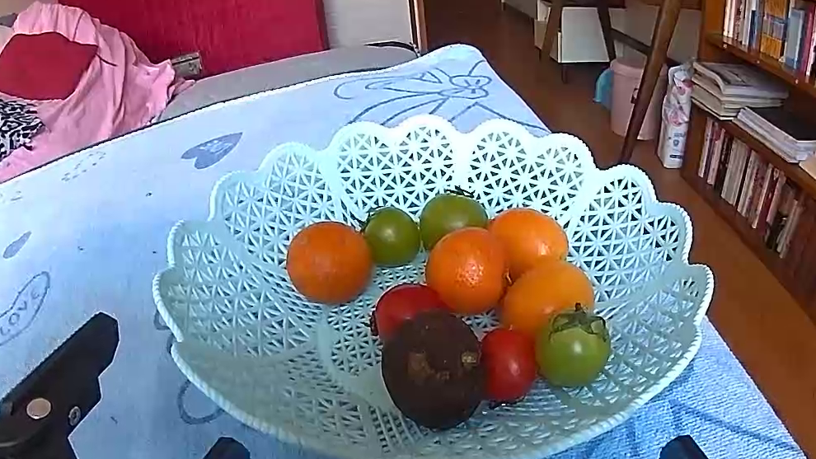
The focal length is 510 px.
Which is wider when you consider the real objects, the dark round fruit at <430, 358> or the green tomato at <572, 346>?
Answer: the dark round fruit
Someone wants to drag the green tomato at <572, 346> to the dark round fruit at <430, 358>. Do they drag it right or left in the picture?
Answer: left
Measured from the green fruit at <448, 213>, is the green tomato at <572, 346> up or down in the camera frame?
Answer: down
